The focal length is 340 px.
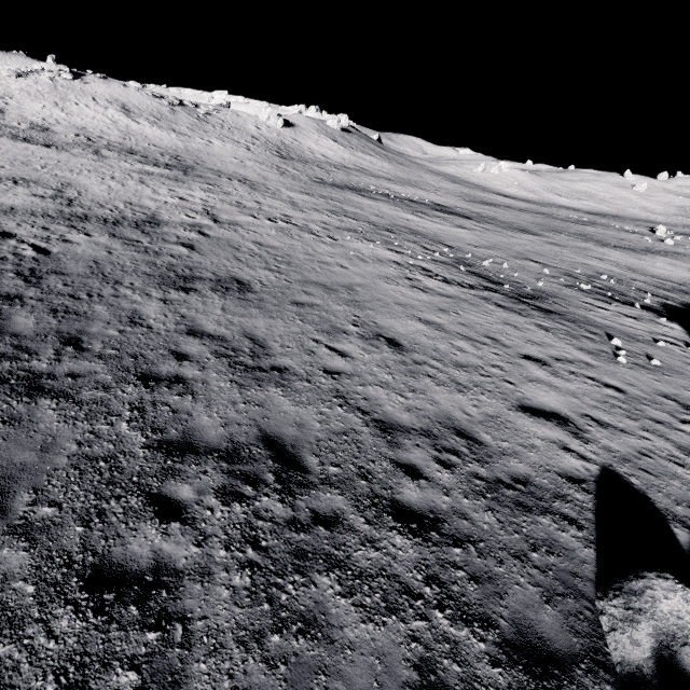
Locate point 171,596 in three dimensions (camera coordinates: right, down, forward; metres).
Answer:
(-2.04, 2.97, 4.07)

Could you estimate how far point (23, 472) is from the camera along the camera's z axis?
5.04 metres

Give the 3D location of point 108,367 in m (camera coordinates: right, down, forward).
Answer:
(-5.11, 0.48, 7.45)

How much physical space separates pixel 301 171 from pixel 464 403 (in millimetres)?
40022

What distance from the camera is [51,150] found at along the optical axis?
25.7 m

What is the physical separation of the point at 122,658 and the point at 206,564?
1112mm

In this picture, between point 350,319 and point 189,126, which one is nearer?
point 350,319

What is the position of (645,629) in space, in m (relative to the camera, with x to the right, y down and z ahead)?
(4.00, 3.79, 4.60)

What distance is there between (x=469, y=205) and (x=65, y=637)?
1996 inches

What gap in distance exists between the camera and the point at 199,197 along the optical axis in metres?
22.2

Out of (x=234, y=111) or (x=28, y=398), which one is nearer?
(x=28, y=398)

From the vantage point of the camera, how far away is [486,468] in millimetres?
7031

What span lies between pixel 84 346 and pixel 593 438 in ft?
40.6

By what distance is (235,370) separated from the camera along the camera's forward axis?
323 inches

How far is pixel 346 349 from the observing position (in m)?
10.0

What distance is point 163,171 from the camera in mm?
26547

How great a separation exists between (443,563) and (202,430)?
15.1 feet

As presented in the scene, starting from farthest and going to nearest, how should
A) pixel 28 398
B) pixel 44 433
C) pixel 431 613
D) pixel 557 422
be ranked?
pixel 557 422 > pixel 28 398 > pixel 44 433 > pixel 431 613

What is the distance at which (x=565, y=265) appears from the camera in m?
25.2

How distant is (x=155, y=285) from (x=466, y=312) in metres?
11.6

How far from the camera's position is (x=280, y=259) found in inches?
616

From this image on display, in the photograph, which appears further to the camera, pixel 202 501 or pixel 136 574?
pixel 202 501

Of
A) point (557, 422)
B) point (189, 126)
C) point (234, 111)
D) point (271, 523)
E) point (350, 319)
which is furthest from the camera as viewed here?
point (234, 111)
